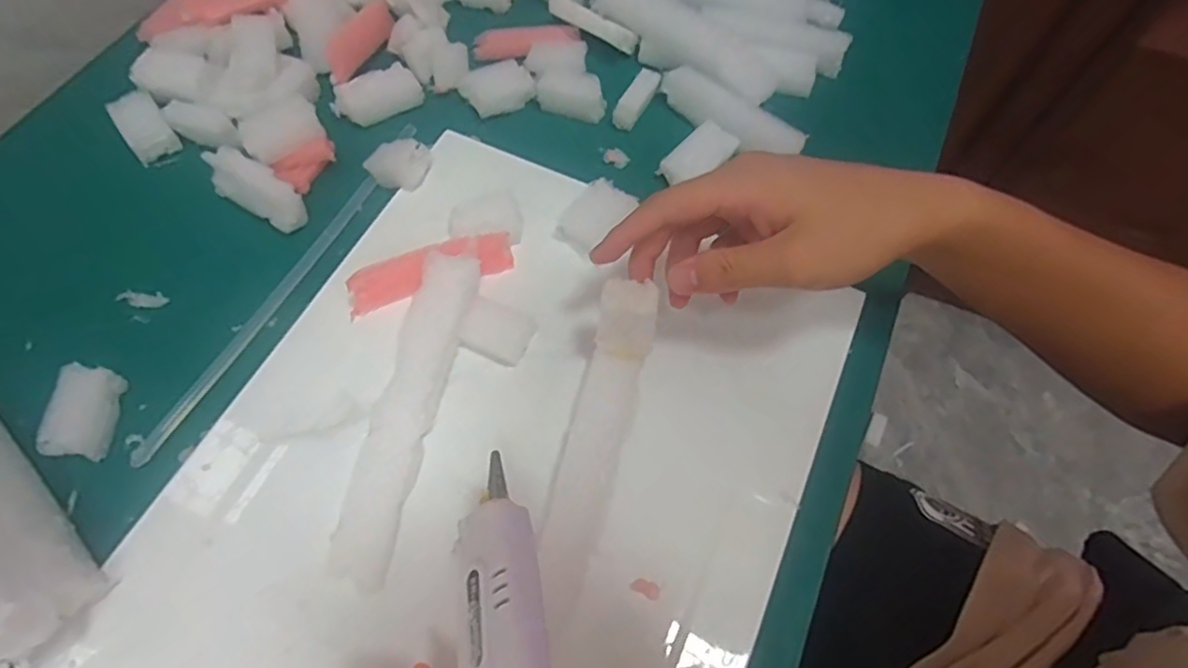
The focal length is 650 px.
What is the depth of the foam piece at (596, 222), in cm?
40.5
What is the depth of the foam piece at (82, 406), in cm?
34.8
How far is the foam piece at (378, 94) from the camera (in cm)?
46.0
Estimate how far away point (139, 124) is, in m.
0.432
